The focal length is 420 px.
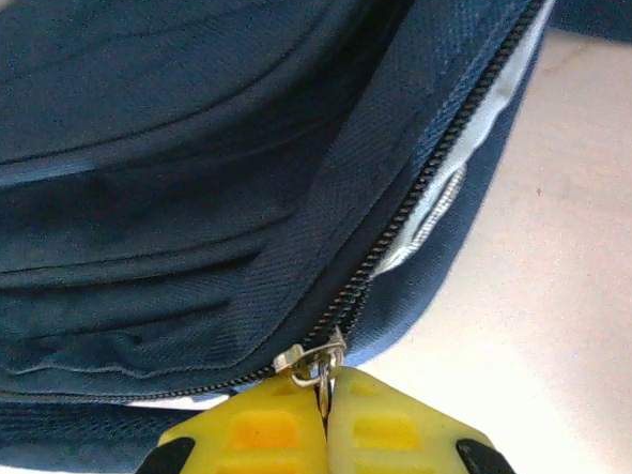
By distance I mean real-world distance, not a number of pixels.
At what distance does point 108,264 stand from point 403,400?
0.121 metres

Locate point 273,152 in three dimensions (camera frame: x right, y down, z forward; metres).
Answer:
(-0.015, -0.029, 0.144)

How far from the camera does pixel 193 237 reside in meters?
0.145

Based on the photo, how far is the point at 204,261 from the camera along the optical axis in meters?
0.140

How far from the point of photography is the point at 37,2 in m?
0.181

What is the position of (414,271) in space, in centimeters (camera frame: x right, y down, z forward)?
(3.3, 1.1, 13.9)

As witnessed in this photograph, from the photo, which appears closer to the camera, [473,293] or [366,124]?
[366,124]

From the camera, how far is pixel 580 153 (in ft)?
0.498

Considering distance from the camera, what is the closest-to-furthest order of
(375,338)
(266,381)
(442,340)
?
(266,381), (375,338), (442,340)

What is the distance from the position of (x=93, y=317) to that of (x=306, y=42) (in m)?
0.124

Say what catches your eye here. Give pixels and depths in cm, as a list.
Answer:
- bag (173, 178): 15.4 cm

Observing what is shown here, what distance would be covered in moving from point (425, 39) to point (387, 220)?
0.040m

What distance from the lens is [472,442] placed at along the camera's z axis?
0.062m

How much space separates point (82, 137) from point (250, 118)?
0.070m

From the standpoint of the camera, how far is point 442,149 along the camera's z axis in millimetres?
92

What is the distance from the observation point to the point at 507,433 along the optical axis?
0.549 ft

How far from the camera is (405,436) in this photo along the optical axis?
70 millimetres

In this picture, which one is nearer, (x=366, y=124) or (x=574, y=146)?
(x=366, y=124)
